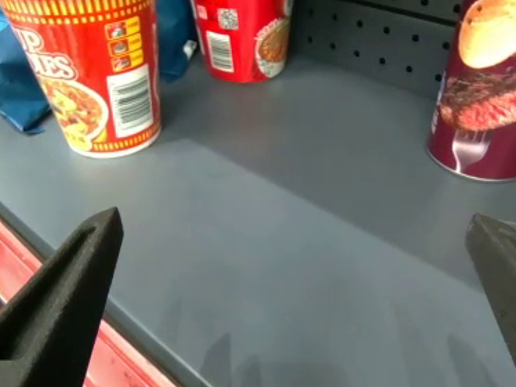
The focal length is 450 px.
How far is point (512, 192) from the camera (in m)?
0.276
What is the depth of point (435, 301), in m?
0.220
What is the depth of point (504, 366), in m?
0.199
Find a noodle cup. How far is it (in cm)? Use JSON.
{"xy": [242, 18], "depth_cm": 32.0}
